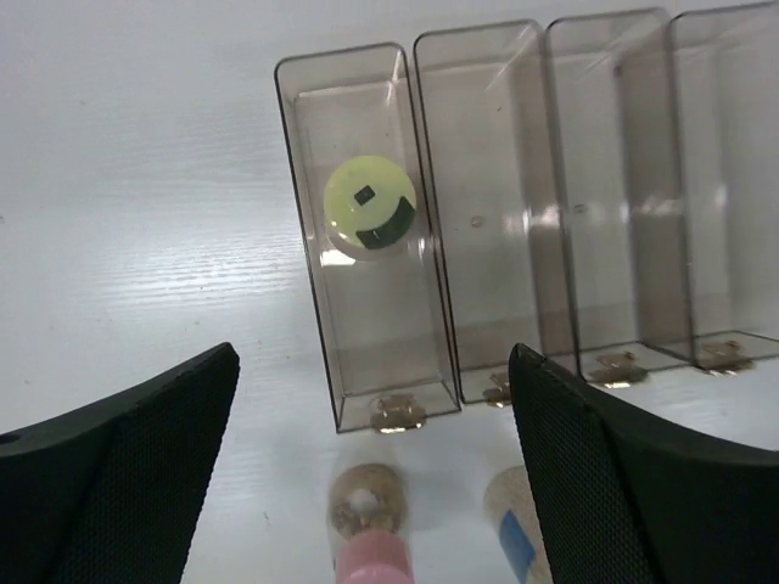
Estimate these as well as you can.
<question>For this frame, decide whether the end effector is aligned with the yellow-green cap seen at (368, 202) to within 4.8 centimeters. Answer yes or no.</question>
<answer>yes</answer>
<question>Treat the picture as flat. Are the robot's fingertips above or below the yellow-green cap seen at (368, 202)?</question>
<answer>below</answer>
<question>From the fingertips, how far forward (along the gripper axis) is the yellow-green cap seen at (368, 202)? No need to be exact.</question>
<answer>approximately 0.10 meters</answer>
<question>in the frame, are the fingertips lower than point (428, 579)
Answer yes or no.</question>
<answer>no</answer>
